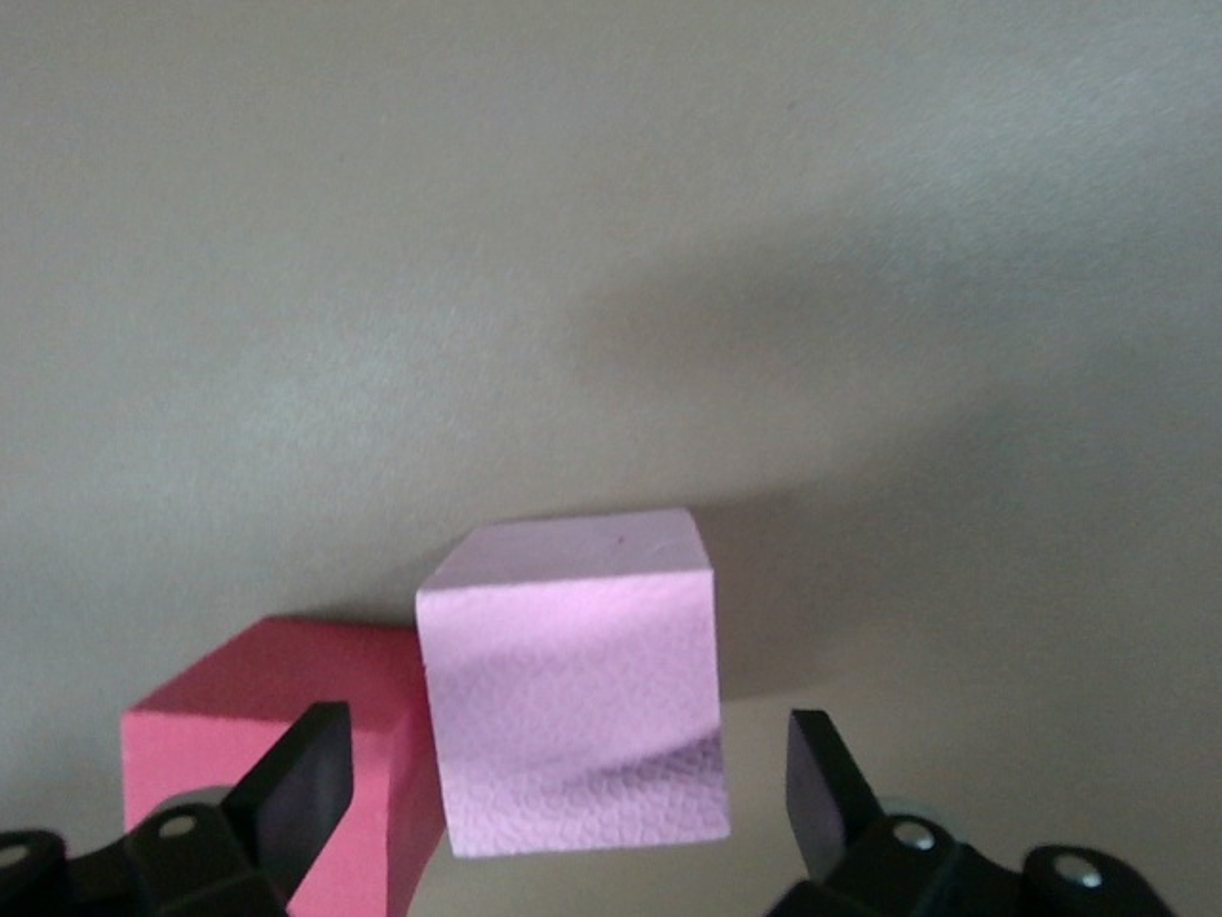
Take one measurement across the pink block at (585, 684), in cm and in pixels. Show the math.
Real span ≈ 5.9 cm
Edge pixels: (428, 696), (716, 674)
Span in the image = √((716 − 428)² + (696 − 674)²) = 289 px
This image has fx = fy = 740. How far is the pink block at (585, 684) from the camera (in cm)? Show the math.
Distance = focal length × real span ÷ span in the image = 740 × 5.9 ÷ 289 = 15.1 cm
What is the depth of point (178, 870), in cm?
9.4
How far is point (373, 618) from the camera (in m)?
0.216
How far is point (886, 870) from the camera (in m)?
0.097
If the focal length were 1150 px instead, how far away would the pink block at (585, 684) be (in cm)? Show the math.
Distance = focal length × real span ÷ span in the image = 1150 × 5.9 ÷ 289 = 23.5 cm
